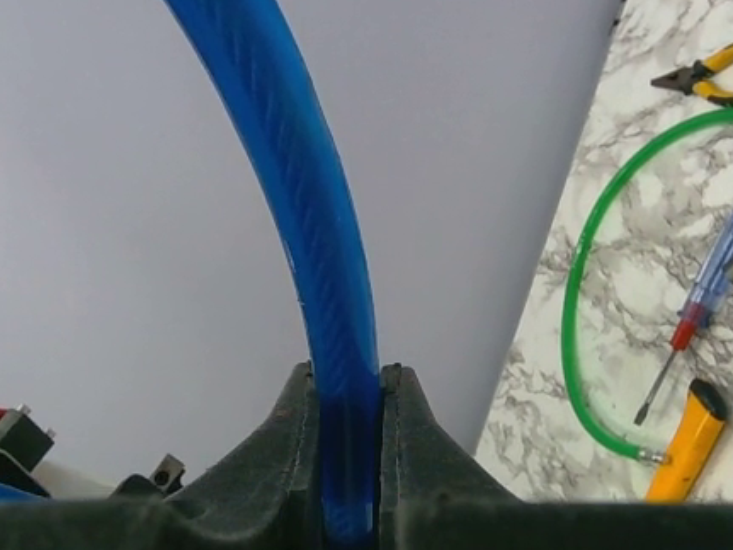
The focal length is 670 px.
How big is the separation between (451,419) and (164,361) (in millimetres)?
372

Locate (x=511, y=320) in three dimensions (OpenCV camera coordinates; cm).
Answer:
(19.2, 6.1, 87.6)

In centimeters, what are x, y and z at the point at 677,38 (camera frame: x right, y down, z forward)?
(31.7, -24.1, 66.9)

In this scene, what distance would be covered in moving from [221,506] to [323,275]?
0.041 m

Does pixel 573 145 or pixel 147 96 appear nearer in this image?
pixel 147 96

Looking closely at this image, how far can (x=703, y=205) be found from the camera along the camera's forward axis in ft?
1.876

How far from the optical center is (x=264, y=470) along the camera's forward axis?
0.291ft

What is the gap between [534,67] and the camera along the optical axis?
2.739ft

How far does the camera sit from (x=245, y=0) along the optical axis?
0.083 m

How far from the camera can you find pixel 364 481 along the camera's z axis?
4.60 inches

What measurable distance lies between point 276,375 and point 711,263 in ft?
1.651

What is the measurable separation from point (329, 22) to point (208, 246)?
0.291 m

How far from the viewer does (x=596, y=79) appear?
33.58 inches

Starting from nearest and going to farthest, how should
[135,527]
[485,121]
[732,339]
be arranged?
[135,527]
[732,339]
[485,121]

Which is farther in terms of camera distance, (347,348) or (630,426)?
(630,426)

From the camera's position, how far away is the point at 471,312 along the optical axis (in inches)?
33.94

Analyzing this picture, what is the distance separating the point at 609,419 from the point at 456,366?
28.0cm

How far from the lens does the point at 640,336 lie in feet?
1.979

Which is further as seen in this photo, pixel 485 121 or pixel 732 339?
pixel 485 121

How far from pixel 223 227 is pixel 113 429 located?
0.267 meters

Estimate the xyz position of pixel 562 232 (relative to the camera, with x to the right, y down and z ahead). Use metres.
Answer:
(0.231, -0.050, 0.780)

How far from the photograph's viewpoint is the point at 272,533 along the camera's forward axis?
0.061 meters

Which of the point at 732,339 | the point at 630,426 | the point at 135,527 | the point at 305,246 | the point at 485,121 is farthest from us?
the point at 485,121
